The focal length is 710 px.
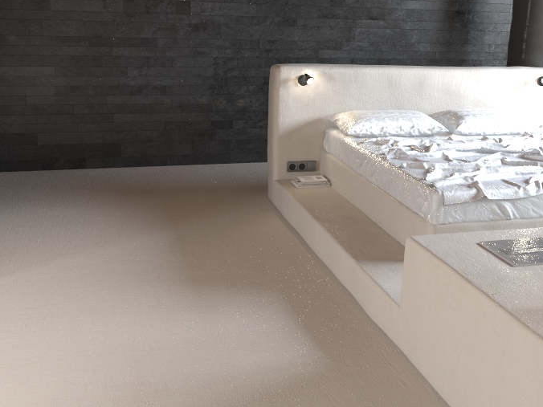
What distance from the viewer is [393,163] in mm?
4551

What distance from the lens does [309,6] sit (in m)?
6.89

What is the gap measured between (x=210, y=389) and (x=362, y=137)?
276 centimetres

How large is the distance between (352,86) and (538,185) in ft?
6.65

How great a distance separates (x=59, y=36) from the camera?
6369 mm

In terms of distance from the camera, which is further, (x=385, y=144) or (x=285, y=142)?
(x=285, y=142)

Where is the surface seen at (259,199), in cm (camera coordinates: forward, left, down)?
(593, 10, -3)

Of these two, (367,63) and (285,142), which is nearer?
(285,142)

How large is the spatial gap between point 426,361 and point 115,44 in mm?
4486

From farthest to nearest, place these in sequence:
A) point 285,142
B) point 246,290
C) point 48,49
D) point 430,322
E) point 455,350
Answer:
point 48,49
point 285,142
point 246,290
point 430,322
point 455,350

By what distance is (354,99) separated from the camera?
5.73 metres

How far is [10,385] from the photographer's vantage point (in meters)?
3.11

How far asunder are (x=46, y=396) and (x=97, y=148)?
3.98m

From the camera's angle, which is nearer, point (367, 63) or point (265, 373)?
point (265, 373)

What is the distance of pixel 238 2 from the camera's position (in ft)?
22.0

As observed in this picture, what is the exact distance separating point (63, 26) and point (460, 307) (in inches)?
188

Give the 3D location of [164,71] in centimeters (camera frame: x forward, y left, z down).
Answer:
(670, 100, -124)

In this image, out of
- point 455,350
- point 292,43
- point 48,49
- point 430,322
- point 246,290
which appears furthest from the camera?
point 292,43

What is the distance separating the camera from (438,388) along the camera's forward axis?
3098mm

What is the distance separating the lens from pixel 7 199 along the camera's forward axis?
5.75 meters

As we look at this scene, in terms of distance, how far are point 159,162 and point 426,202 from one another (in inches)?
139

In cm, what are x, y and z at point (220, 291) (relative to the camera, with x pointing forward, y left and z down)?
(410, 29, 50)

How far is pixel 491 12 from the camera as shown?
24.4 ft
